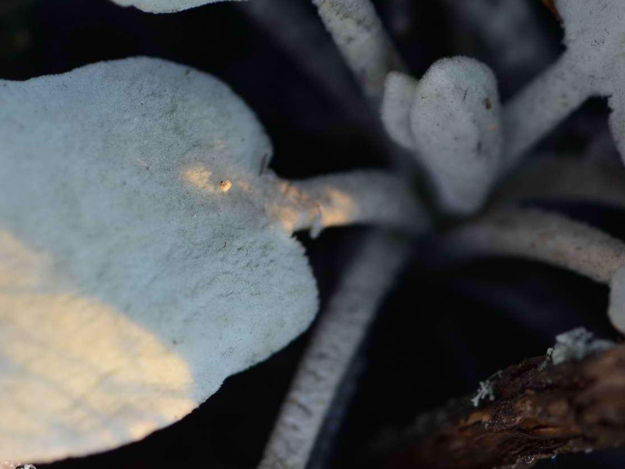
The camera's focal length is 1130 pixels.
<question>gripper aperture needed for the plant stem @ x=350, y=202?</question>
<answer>0.4 centimetres</answer>
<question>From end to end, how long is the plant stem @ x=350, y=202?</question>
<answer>1.0 centimetres</answer>
